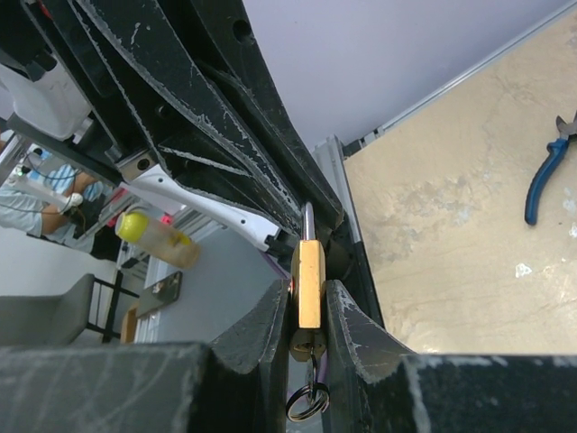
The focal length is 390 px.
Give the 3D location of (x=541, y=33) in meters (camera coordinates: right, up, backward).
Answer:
(0.378, 0.273, -0.559)

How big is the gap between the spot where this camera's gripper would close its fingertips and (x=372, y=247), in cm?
44.7

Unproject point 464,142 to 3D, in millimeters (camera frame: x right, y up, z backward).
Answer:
(258, 109, -556)

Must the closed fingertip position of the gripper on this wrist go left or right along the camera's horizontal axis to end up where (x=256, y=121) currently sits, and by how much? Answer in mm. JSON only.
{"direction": "left", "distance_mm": 20}

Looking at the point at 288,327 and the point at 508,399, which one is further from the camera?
the point at 288,327

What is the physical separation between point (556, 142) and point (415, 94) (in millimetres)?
314

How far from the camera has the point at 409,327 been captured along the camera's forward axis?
478 millimetres

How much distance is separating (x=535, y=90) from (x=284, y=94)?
0.399 m

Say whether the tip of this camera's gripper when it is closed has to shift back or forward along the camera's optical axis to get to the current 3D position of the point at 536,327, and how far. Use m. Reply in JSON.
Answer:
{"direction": "forward", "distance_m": 0.233}

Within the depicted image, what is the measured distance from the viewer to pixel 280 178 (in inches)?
5.76

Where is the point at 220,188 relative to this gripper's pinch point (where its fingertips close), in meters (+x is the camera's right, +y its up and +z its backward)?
(-0.038, 0.041, -0.031)

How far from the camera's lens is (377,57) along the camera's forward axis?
2.151 ft

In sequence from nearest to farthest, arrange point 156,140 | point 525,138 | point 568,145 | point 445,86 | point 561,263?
point 156,140 → point 561,263 → point 568,145 → point 525,138 → point 445,86

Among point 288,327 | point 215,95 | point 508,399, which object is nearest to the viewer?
point 508,399

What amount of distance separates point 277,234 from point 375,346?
41.1 cm

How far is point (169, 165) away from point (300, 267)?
8.7 centimetres

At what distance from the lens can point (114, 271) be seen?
2.879 meters

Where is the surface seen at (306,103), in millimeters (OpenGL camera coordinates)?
(33, 207, -719)

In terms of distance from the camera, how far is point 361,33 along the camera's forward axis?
24.65 inches

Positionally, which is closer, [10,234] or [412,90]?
[412,90]

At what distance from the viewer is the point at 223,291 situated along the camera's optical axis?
76.6 centimetres

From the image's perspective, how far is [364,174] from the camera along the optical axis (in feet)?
2.194

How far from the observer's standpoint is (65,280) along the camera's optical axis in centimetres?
264.1

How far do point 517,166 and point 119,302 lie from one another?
8.660 ft

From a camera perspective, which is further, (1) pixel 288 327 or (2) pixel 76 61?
(2) pixel 76 61

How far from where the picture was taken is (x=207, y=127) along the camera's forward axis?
0.457 feet

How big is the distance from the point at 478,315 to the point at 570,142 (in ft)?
0.777
